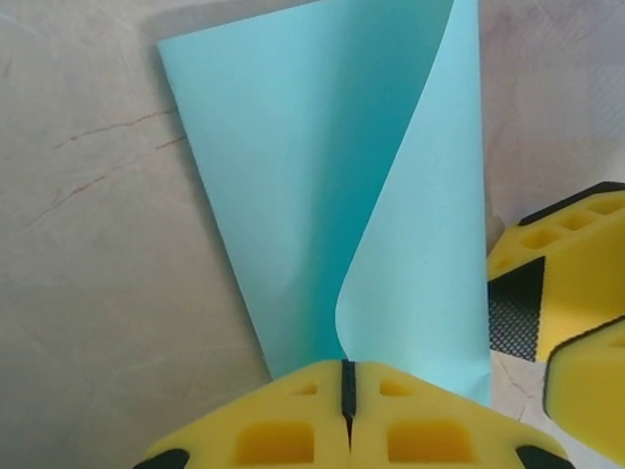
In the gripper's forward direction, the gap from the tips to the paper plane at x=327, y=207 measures 0.021 metres.
